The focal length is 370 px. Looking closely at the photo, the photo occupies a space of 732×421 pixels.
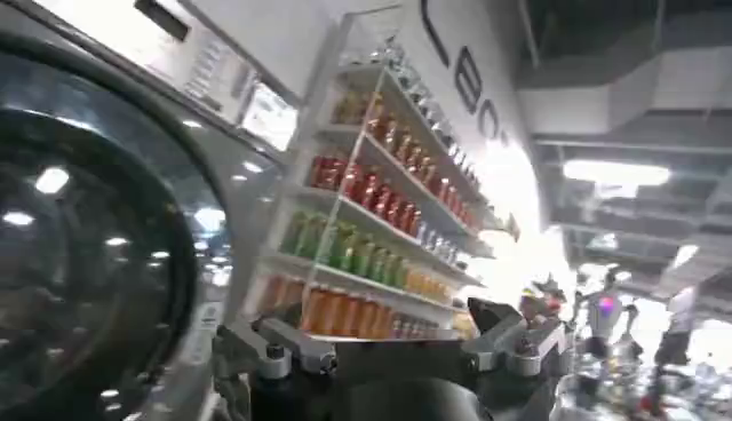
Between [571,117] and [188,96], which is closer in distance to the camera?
[188,96]

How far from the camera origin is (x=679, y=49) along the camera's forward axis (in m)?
3.719

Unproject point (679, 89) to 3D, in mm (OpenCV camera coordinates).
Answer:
(3578, -1448, 4229)

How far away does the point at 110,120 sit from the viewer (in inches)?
18.57

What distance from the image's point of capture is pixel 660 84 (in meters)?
4.260

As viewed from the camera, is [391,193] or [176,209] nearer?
[176,209]

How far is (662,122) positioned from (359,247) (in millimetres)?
5052

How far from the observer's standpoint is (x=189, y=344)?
2.027 ft

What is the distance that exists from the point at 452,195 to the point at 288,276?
4.932 feet

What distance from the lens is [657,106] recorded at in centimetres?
464.5

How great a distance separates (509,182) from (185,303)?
488.0 cm

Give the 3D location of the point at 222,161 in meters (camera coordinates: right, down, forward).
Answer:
(-0.234, -0.087, 0.595)

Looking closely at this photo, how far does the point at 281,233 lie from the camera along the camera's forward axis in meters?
1.766

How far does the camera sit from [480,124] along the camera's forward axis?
12.426 feet

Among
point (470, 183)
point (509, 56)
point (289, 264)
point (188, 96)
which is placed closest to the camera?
point (188, 96)

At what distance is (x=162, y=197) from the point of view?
54.6 cm

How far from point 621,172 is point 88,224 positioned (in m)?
6.313

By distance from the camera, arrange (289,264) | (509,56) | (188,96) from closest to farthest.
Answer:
(188,96)
(289,264)
(509,56)

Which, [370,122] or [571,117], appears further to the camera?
[571,117]

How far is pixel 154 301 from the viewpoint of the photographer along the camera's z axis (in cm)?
58.7

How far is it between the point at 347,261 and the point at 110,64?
1.448m

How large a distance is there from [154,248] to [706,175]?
21.789ft

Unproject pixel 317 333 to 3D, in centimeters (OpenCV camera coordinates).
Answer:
(-23.8, 54.5, 173.3)
